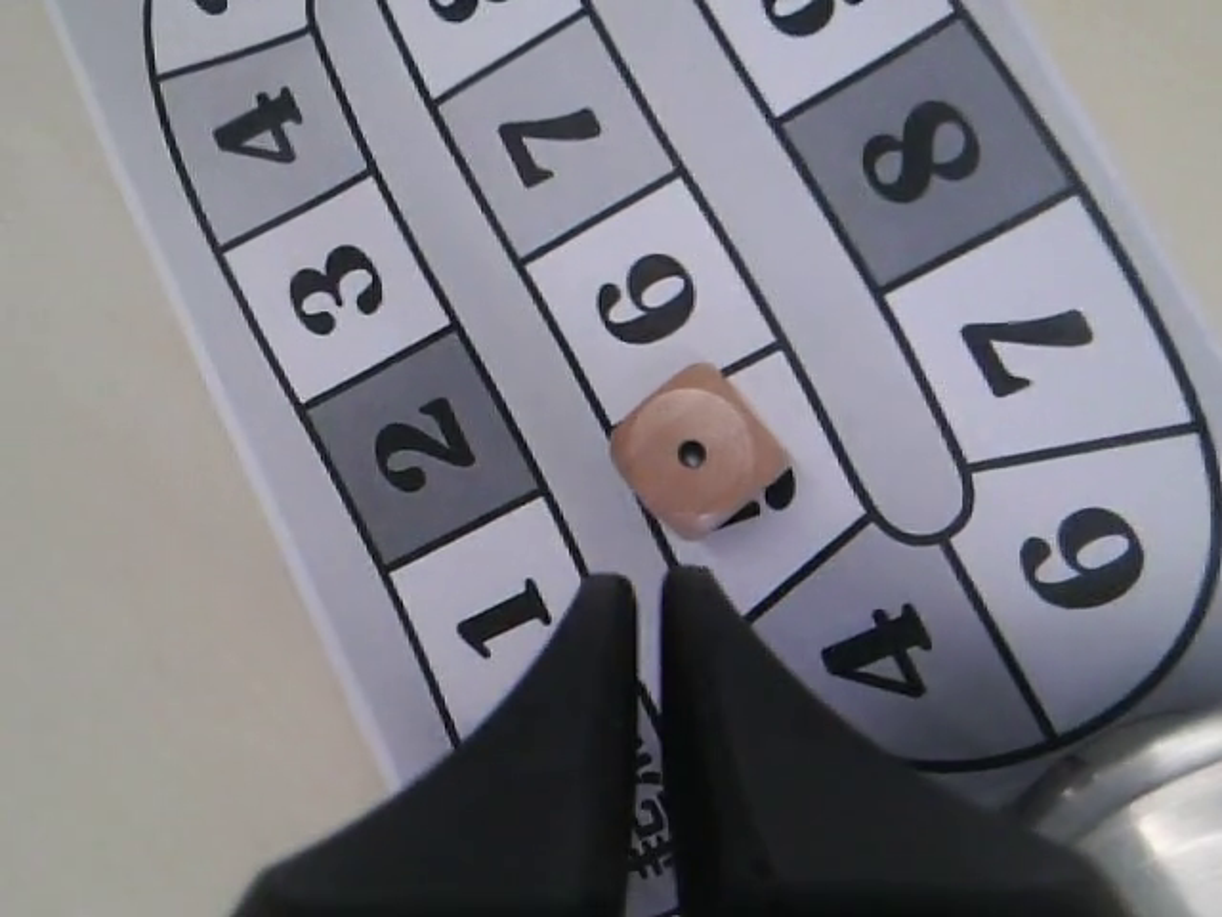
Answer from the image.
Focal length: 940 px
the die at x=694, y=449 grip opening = 29 mm.
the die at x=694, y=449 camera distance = 191 mm.
